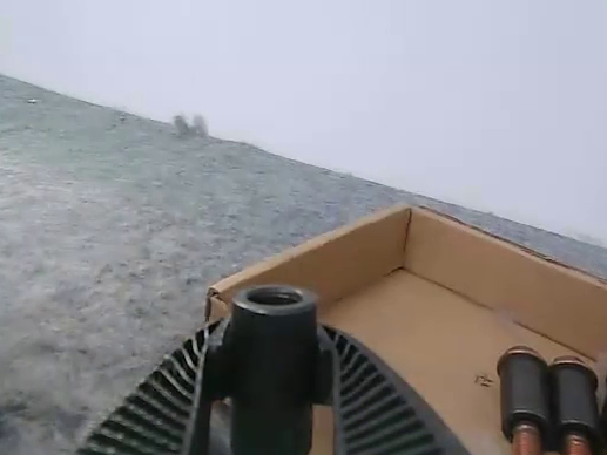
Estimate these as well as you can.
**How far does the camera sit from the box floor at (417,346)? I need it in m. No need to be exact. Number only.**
0.26

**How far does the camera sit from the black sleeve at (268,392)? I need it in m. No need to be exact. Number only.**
0.12

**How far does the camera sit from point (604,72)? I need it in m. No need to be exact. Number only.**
0.36

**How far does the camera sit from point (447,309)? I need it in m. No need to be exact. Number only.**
0.29

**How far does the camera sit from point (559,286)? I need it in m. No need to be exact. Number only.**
0.26

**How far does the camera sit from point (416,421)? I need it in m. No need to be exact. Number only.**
0.09

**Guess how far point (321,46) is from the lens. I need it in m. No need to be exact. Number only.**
0.44

